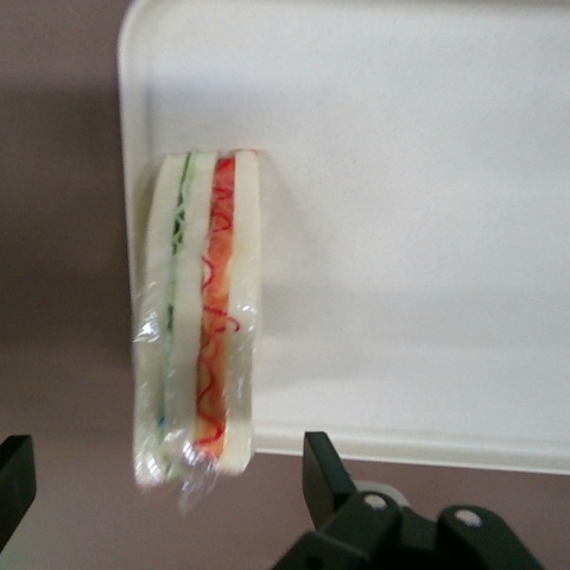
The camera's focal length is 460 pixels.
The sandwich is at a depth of 0.181 meters.
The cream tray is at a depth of 0.242 meters.
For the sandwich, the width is 0.051 meters.
